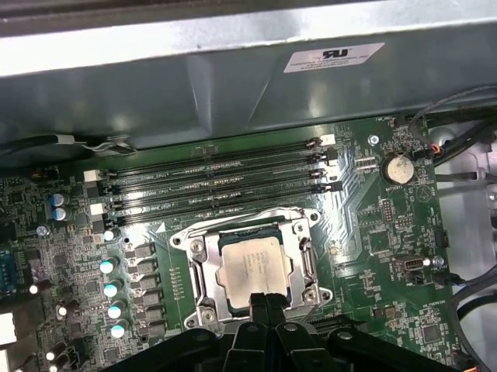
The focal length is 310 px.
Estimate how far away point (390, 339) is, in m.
0.22
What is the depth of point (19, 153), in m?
0.16
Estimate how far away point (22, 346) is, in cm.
17.9
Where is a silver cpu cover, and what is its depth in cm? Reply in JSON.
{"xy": [244, 255], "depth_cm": 20.1}
